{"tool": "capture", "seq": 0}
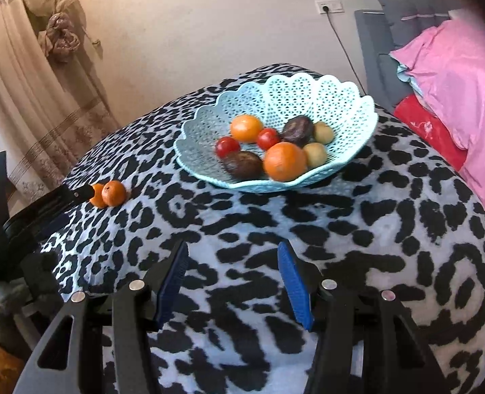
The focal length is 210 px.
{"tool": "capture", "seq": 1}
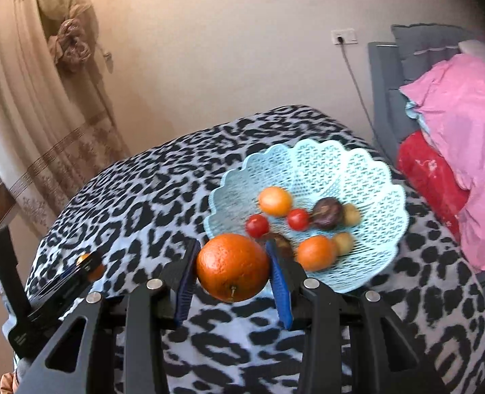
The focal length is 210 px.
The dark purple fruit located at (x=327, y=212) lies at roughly 21.3 centimeters from the camera.
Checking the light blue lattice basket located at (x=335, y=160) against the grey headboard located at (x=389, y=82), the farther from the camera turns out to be the grey headboard.
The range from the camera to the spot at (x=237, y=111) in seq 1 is 114.6 centimeters.
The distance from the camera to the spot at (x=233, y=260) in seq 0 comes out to 16.4 centimeters.
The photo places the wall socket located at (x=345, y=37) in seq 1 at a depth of 85.2 centimeters.
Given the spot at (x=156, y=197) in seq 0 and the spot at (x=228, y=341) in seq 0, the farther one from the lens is the spot at (x=156, y=197) in seq 0.
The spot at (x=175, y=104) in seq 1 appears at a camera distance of 109.9 centimeters.
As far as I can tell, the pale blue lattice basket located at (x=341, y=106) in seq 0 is 21.6 centimeters from the camera.
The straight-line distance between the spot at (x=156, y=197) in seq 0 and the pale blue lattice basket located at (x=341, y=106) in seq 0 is 26.0 centimeters.
